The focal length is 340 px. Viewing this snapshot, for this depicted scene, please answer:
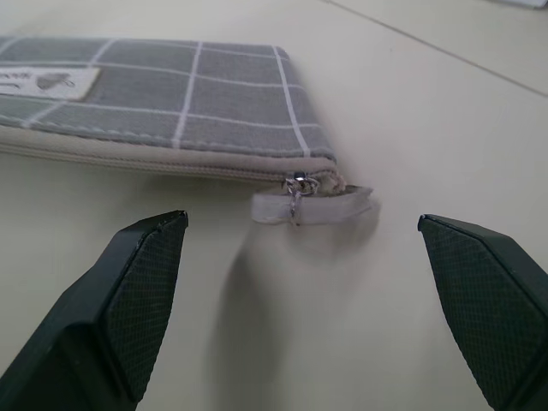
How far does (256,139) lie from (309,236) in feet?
0.14

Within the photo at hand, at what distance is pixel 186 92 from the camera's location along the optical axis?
12.9 cm

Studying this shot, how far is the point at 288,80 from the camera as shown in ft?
0.51

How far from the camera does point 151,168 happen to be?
101 mm

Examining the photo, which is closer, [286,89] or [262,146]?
[262,146]

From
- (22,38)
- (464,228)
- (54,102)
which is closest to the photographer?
(464,228)

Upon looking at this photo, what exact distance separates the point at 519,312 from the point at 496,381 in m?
0.02

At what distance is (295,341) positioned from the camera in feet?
0.34

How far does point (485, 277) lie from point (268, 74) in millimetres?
124

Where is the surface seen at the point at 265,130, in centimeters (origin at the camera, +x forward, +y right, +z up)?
(11.5, -0.1, 2.5)

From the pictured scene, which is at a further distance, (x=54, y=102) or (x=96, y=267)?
(x=54, y=102)

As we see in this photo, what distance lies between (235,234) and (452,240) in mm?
70

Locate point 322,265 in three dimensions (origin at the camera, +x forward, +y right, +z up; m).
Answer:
(0.120, 0.018, -0.021)

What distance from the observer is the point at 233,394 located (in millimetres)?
95

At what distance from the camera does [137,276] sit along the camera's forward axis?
0.215ft

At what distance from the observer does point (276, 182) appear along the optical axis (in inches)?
4.34

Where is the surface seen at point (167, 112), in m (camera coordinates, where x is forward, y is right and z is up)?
(0.113, -0.034, 0.031)

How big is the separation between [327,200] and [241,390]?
0.200ft

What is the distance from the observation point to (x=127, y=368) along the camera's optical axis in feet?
0.20

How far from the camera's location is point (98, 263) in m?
0.07

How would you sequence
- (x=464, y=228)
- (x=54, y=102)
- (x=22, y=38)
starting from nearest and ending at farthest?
1. (x=464, y=228)
2. (x=54, y=102)
3. (x=22, y=38)

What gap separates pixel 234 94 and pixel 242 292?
76 millimetres

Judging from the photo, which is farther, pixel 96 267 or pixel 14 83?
pixel 14 83
